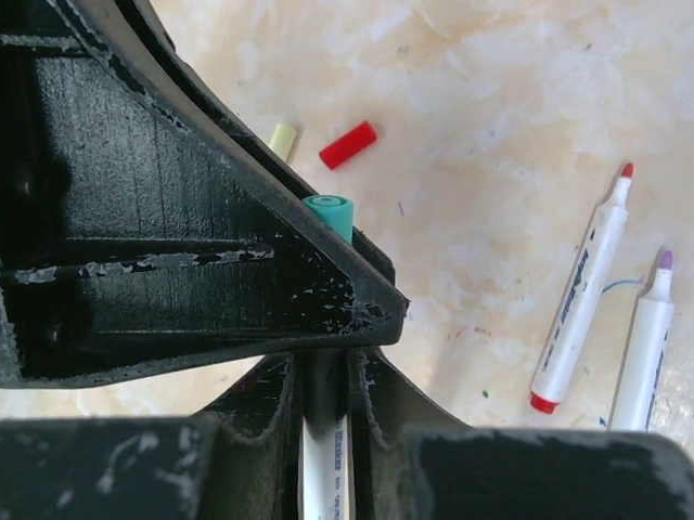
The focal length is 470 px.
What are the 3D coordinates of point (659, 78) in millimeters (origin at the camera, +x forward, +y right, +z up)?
(199, 133, 77)

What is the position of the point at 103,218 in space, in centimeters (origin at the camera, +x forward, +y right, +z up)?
(8.8, -4.6, 0.8)

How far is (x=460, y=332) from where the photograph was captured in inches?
8.84

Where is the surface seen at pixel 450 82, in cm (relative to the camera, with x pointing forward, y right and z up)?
(23.3, 5.1, 8.8)

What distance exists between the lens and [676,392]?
0.19 metres

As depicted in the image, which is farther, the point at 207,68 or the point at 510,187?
the point at 207,68

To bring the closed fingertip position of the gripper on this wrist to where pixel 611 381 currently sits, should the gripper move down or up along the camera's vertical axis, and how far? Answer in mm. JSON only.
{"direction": "down", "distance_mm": 31}

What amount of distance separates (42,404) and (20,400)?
2.6 centimetres

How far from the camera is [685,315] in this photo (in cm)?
19.0

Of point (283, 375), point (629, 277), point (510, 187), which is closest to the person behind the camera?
point (283, 375)

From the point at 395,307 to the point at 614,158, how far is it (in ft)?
0.50

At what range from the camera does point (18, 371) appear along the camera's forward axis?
82 mm

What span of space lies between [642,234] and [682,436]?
0.08 meters

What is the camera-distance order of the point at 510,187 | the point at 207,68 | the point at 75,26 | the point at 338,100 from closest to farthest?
the point at 75,26, the point at 510,187, the point at 338,100, the point at 207,68

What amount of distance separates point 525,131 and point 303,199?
0.15 meters

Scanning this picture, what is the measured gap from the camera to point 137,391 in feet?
0.99

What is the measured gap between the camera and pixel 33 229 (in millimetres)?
82

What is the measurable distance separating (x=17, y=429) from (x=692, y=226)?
230 millimetres

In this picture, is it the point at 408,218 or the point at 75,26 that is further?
the point at 408,218

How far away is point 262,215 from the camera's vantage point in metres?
0.09

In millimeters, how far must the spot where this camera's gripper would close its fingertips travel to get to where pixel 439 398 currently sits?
103

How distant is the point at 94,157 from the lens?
8.3cm

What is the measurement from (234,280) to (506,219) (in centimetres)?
15.9

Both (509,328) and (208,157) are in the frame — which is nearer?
(208,157)

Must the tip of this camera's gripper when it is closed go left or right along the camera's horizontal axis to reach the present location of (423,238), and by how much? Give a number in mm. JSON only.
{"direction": "right", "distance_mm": 43}

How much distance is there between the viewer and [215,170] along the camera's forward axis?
3.45 inches

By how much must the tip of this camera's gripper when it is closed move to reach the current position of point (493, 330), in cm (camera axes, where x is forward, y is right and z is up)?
(7.0, 7.3, -1.2)
